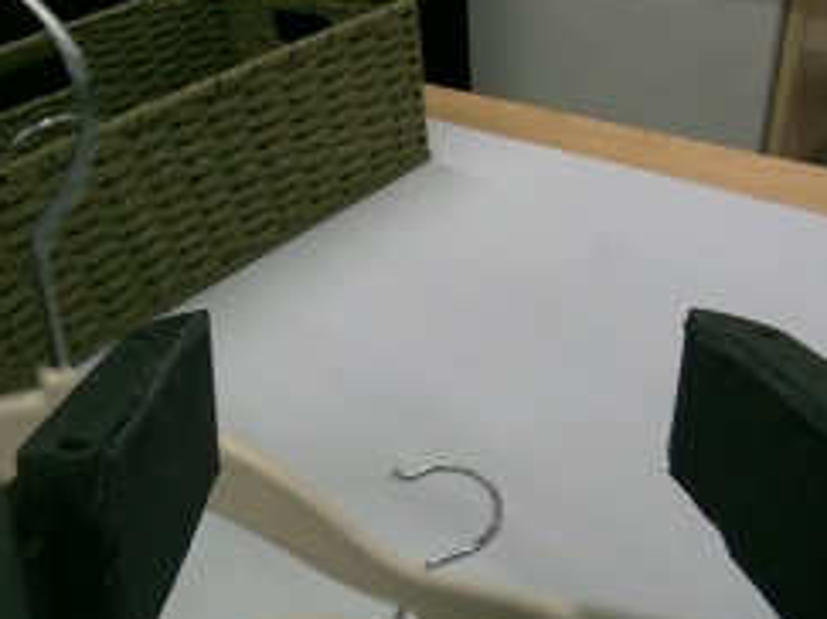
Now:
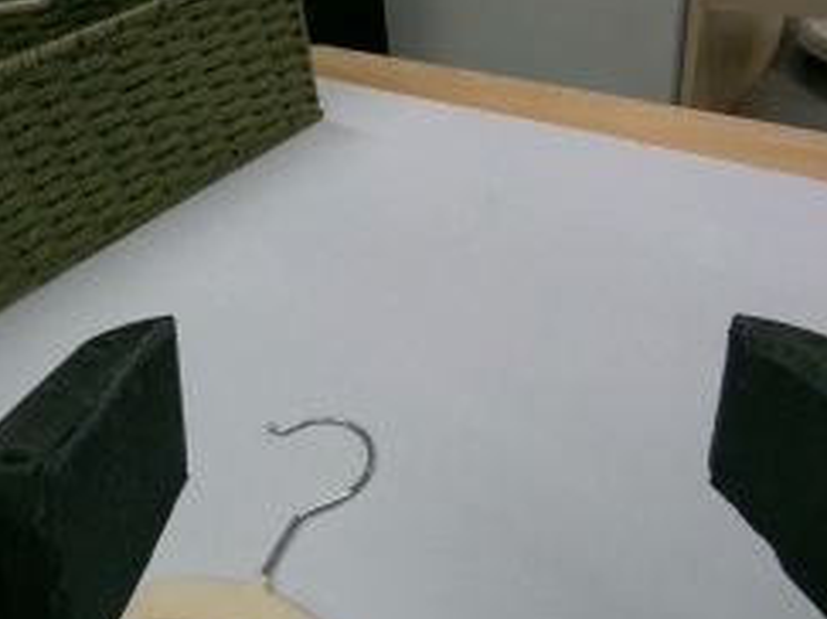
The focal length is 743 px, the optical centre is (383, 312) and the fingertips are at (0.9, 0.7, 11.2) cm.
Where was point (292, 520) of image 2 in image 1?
[422, 568]
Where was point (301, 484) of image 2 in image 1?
[430, 532]
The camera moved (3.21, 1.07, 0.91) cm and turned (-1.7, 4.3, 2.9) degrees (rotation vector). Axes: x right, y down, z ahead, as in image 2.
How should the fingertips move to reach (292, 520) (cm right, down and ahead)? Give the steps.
Same point in image 1: (422, 568)
Lens distortion: small
With the camera's turn undone = (422, 568) rotated by (1.7, -4.3, -2.9) degrees = (378, 542)
Parallax in x = 378 - 292 = 86 px
Pixels from centre = 378 - 383 = -5 px
Depth = (focal length × move right - pixels from centre × move ahead) / parallax = (743 × 3.21 - (-5) × 0.91) / 86 = (2385.03 - (-4.55)) / 86 = 2389.58 / 86 = 27.8 cm
Right of the camera = (x - centre x) × depth / focal length = (292 - 383) × 27.8 / 743 = -3.4 cm
Down from the camera = (y - centre y) × depth / focal length = (520 - 312) × 27.8 / 743 = 7.8 cm
From the fingertips = (right, down, depth) - fingertips = (-3.4, 7.8, 27.8) - (0.9, 0.7, 11.2) = (-4.3, 7.1, 16.6) cm
Between the fingers? no
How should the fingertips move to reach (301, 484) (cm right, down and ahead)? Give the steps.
Same point in image 1: (430, 532)
Lens distortion: small
With the camera's turn undone = (430, 532) rotated by (1.7, -4.3, -2.9) degrees = (384, 506)
Parallax in x = 384 - 301 = 83 px
Pixels from centre = 384 - 383 = 1 px
Depth = (focal length × move right - pixels from centre × move ahead) / parallax = (743 × 3.21 - 1 × 0.91) / 83 = (2385.03 - 0.91) / 83 = 2384.12 / 83 = 28.7 cm
Right of the camera = (x - centre x) × depth / focal length = (301 - 383) × 28.7 / 743 = -3.2 cm
Down from the camera = (y - centre y) × depth / focal length = (484 - 312) × 28.7 / 743 = 6.6 cm
From the fingertips = (right, down, depth) - fingertips = (-3.2, 6.6, 28.7) - (0.9, 0.7, 11.2) = (-4.1, 5.9, 17.5) cm
Between the fingers? no
